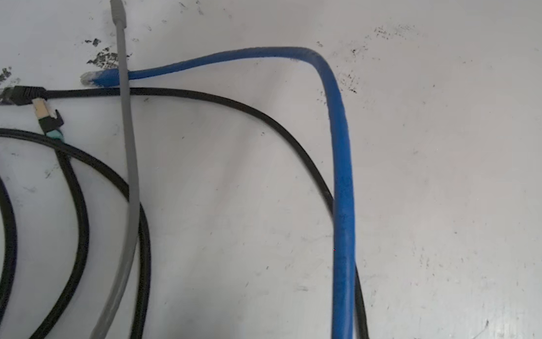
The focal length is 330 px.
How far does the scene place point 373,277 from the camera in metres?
0.21

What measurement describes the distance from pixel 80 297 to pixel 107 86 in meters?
0.17

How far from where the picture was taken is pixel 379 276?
0.21 m

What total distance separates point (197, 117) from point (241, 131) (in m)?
0.04

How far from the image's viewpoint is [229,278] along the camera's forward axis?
22.8cm

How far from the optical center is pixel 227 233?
0.796ft

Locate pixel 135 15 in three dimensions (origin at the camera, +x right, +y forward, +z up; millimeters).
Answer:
(-130, 368, 144)

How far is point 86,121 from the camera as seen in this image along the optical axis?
1.009ft

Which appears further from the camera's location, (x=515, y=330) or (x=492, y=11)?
(x=492, y=11)

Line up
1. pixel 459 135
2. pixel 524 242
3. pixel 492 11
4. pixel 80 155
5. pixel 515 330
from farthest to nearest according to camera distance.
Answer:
1. pixel 492 11
2. pixel 80 155
3. pixel 459 135
4. pixel 524 242
5. pixel 515 330

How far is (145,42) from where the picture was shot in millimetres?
347

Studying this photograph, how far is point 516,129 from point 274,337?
247mm

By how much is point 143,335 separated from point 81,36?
276 mm

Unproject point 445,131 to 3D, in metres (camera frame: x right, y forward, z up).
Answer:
(0.147, 0.256, 0.030)

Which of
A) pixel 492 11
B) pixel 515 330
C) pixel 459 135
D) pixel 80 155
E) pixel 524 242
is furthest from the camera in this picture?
pixel 492 11

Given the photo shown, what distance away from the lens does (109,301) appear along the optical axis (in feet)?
0.76

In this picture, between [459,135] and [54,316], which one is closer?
[54,316]

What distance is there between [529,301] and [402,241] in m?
0.09

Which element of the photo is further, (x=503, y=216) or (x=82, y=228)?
(x=82, y=228)

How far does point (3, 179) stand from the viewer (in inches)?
11.43

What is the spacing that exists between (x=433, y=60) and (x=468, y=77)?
1.42 inches

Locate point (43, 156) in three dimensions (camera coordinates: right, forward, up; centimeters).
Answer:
(-17.0, 29.6, 0.9)

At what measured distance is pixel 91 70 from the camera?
1.105 feet
